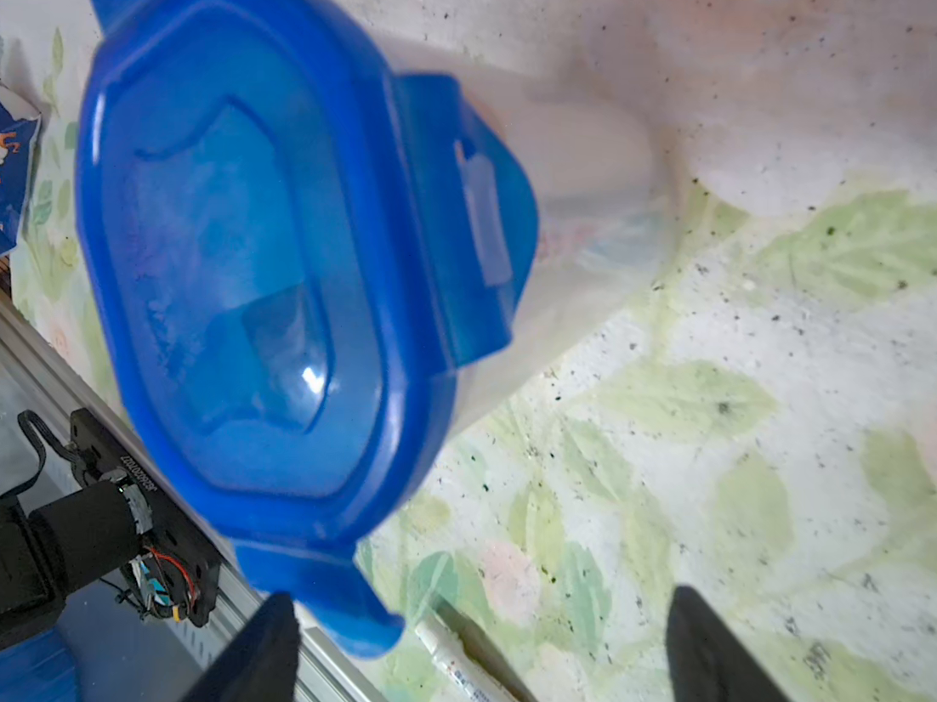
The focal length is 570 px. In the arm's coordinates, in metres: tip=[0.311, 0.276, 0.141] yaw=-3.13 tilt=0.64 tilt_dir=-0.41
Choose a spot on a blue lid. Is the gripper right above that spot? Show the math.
Blue lid: pixel (269, 184)
Going straight down, the gripper lands at: (690, 374)
Offset right in the image: about -0.023 m
Offset up in the image: about 0.065 m
Image right, in the arm's axes = (cos(yaw), sin(yaw)) = (cos(-3.13), sin(-3.13)) = (-1.000, -0.012)
Image up, in the arm's axes = (-sin(yaw), cos(yaw)) = (0.012, -1.000)
Move = offset right * image right + offset up * image up = -0.023 * (-1.000, -0.012) + 0.065 * (0.012, -1.000) = (0.024, -0.065) m
Target = tip + move = (0.311, 0.276) + (0.024, -0.065) = (0.335, 0.211) m
Distance to move = sqrt(0.024^2 + (-0.065)^2) = 0.069 m
Lined up (within 0.02 m)? 0.069 >= 0.02, so no
